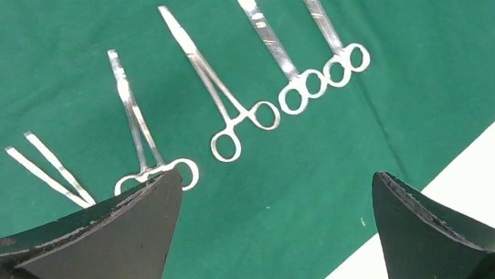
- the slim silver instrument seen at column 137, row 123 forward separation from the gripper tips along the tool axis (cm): 11
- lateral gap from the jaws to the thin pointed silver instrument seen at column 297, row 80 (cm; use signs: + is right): 1
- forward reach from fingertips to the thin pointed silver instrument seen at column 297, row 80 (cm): 18
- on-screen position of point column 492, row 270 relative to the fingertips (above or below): below
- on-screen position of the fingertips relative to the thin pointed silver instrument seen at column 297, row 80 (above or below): below
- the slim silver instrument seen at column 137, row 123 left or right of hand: left
